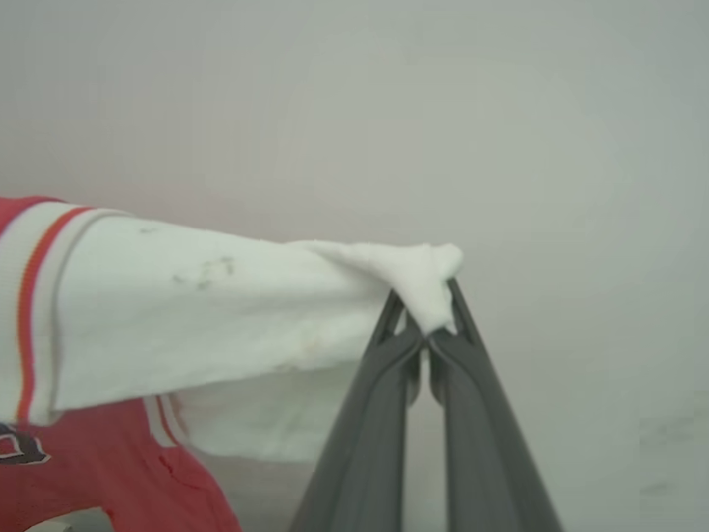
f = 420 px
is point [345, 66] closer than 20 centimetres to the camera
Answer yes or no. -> No
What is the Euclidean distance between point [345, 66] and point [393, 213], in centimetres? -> 11.3 centimetres
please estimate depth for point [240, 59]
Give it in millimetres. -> 298 millimetres
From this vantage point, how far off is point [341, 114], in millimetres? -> 304 millimetres
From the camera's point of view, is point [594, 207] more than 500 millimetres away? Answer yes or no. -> No
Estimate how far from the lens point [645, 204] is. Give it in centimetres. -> 29.7 centimetres
